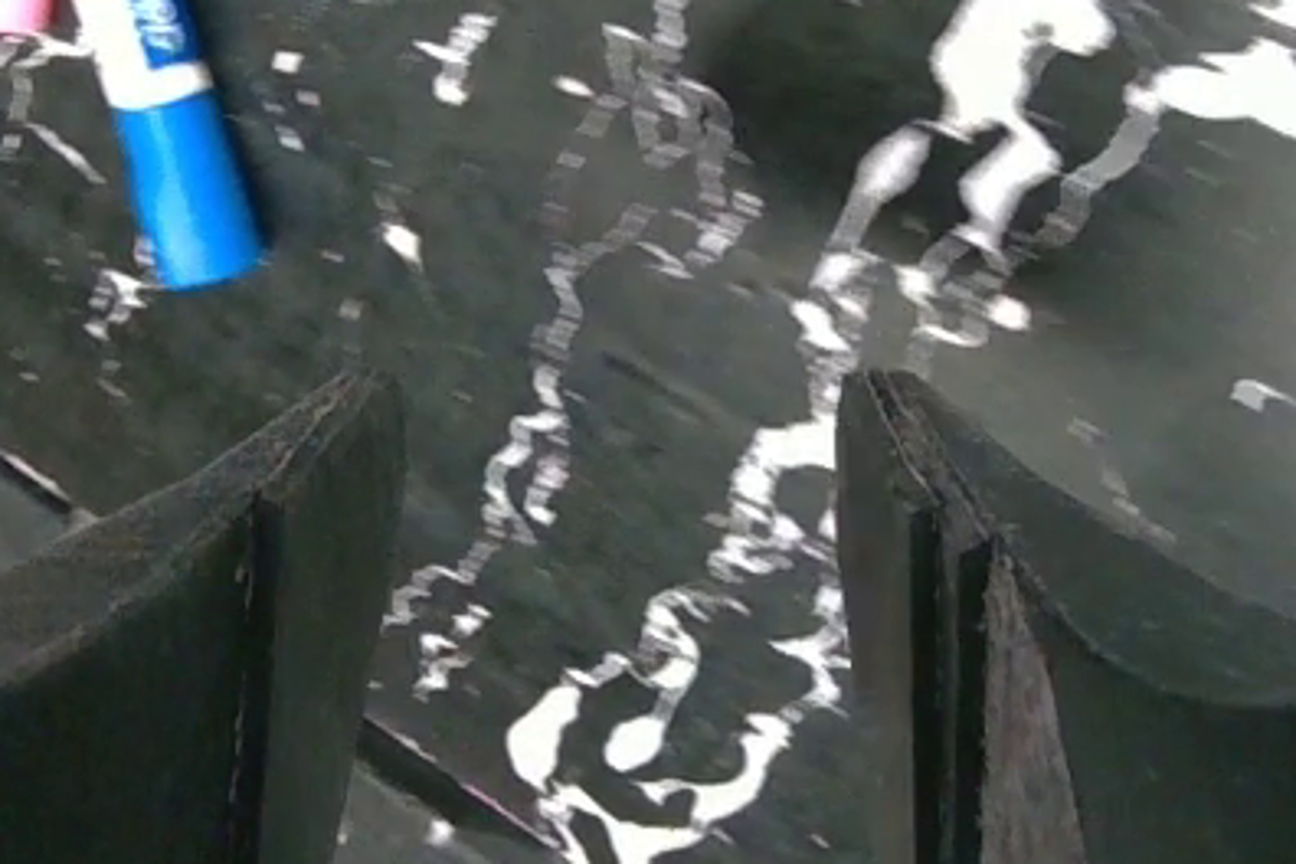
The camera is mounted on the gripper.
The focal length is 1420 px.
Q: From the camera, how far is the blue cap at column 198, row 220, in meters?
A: 0.230
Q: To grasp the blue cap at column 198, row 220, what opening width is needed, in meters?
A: 0.017
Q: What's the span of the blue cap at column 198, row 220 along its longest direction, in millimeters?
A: 30
